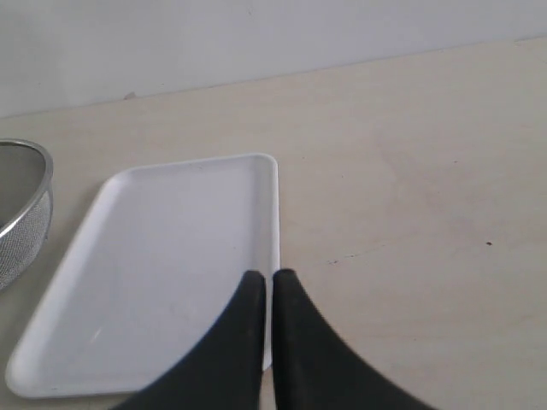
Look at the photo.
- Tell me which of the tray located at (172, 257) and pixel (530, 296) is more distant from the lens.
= tray located at (172, 257)
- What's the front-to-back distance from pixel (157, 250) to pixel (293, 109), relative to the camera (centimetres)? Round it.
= 20
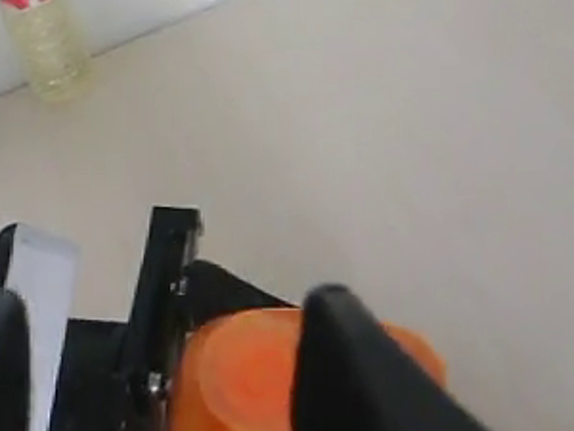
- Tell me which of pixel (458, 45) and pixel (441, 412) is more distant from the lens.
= pixel (458, 45)
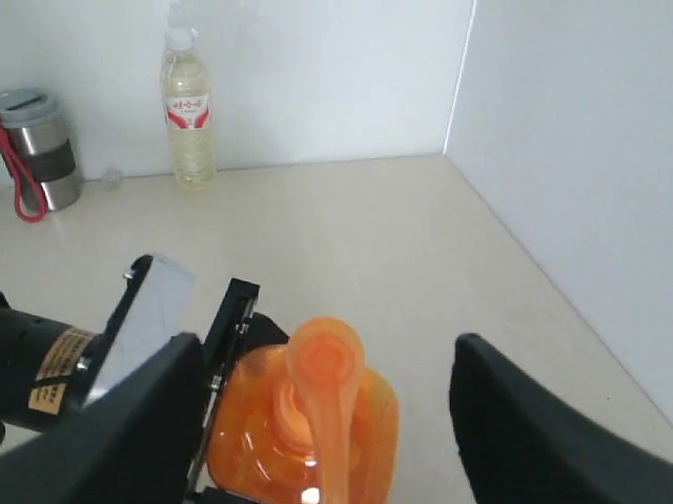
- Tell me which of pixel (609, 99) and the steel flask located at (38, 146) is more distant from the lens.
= steel flask located at (38, 146)
